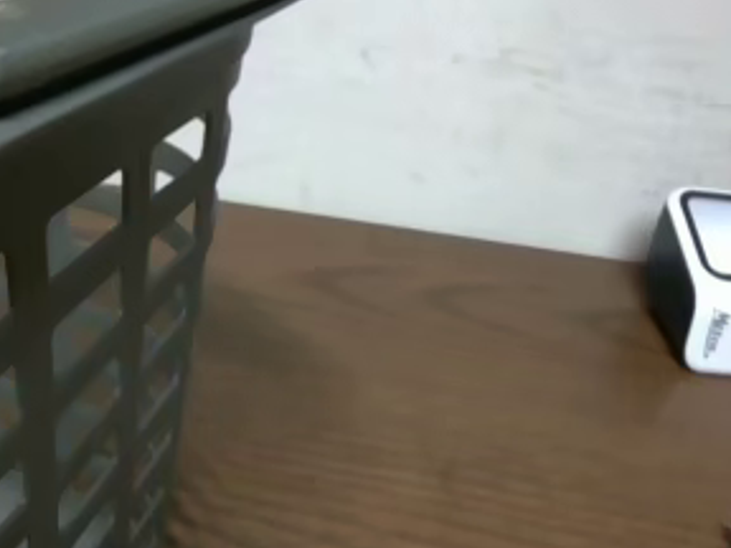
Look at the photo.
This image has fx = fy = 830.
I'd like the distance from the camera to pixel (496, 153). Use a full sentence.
From the viewpoint of this photo, pixel (496, 153) is 63.7 centimeters away.

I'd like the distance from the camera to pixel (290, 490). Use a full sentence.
From the viewpoint of this photo, pixel (290, 490) is 41.1 centimeters away.

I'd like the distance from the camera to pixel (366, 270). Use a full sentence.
From the viewpoint of this photo, pixel (366, 270) is 60.5 centimeters away.

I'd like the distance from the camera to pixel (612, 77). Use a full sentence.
From the viewpoint of this photo, pixel (612, 77) is 60.3 centimeters away.

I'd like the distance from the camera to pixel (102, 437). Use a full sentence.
From the viewpoint of this photo, pixel (102, 437) is 19.1 centimeters away.

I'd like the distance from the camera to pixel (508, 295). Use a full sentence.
From the viewpoint of this photo, pixel (508, 295) is 59.7 centimeters away.

